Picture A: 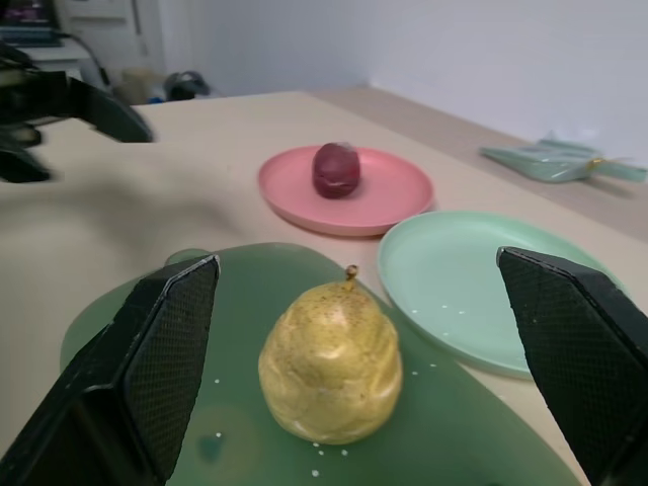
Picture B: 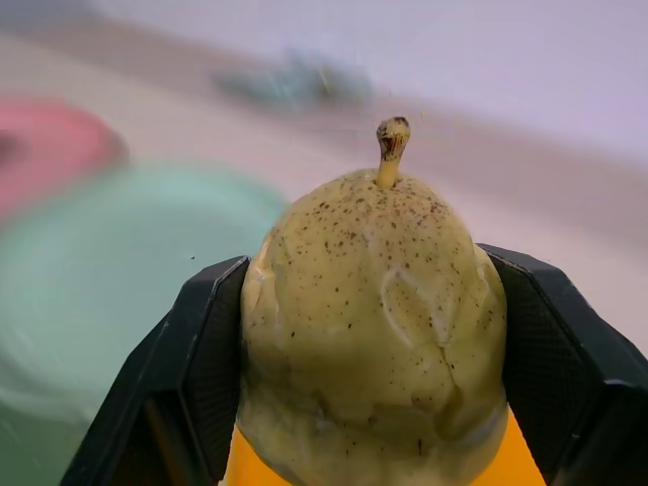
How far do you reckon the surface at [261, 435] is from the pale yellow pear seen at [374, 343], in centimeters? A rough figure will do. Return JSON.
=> {"estimate_cm": 3}
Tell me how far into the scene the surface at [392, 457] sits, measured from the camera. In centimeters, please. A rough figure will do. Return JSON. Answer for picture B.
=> {"estimate_cm": 7}
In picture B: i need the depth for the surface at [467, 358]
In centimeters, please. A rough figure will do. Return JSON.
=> {"estimate_cm": 7}
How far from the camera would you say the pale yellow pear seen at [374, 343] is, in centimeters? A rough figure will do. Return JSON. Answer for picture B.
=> {"estimate_cm": 7}
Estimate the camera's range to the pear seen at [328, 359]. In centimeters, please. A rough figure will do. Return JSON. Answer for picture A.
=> {"estimate_cm": 18}
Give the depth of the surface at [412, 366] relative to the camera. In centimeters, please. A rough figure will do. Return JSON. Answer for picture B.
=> {"estimate_cm": 7}
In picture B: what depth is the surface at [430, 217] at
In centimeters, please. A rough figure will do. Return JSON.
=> {"estimate_cm": 8}
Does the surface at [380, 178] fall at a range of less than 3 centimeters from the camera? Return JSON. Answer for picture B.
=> {"estimate": false}
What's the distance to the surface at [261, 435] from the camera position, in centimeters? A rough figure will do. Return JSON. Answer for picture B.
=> {"estimate_cm": 8}
